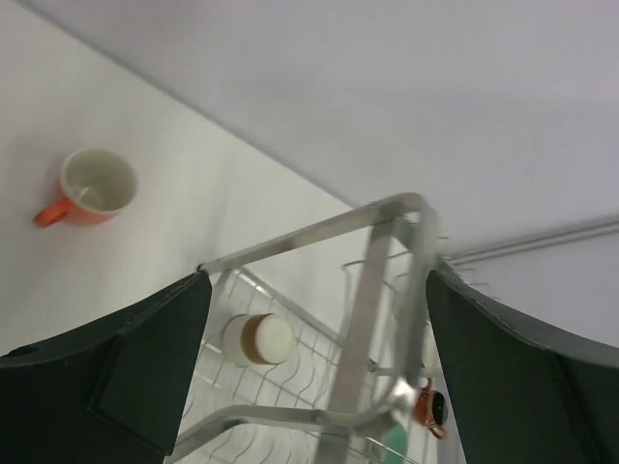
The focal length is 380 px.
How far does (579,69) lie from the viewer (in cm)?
52.9

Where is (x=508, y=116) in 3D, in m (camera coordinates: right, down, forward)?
(0.321, -0.192, 0.620)

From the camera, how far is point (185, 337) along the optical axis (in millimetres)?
122

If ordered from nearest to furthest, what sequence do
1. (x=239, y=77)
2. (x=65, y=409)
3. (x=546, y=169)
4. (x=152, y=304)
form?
1. (x=65, y=409)
2. (x=152, y=304)
3. (x=239, y=77)
4. (x=546, y=169)

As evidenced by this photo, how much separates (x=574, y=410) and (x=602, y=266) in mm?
1002

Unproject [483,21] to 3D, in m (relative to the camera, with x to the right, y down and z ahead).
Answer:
(0.217, -0.271, 0.481)

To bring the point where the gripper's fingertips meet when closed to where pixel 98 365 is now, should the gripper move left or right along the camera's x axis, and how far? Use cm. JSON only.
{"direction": "left", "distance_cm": 4.4}

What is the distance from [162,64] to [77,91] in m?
0.130

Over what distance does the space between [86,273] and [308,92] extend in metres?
0.425

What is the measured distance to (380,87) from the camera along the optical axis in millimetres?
595

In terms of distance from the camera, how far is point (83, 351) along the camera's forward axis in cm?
7.3

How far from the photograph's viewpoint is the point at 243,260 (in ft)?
1.711

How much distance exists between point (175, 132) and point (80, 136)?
14.7cm

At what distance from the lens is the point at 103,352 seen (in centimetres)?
7.7

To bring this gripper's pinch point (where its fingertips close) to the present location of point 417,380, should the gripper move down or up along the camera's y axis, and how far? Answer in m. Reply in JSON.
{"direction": "down", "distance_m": 0.073}

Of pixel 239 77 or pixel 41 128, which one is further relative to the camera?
pixel 239 77

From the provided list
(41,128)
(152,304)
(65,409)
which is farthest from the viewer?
(41,128)

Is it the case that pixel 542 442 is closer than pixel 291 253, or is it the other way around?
pixel 542 442

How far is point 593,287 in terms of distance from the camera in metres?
0.850

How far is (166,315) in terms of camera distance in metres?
0.108

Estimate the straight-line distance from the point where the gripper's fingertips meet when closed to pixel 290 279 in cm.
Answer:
58.7

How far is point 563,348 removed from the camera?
74 millimetres

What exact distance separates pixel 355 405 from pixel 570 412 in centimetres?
18.6

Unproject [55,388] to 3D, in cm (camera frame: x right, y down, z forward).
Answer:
(-4.4, 2.6, 6.3)

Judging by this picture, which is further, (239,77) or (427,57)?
(239,77)

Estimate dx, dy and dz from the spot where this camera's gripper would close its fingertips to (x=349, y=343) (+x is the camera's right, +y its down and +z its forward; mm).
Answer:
(25, 63, 131)

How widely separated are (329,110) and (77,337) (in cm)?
62.0
